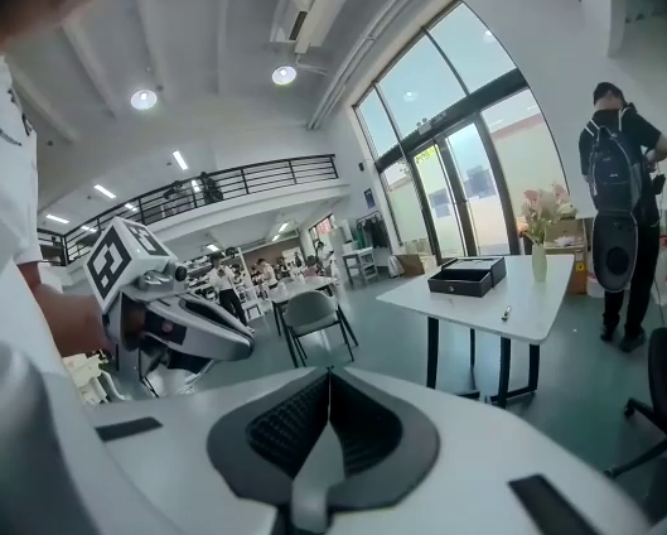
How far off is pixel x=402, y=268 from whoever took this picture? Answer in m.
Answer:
Approximately 4.09 metres.
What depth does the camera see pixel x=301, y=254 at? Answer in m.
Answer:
Approximately 5.83 metres.
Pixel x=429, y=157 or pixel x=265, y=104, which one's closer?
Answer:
Pixel x=429, y=157.
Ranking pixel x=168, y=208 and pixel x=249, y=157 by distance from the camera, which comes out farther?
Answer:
Pixel x=249, y=157.
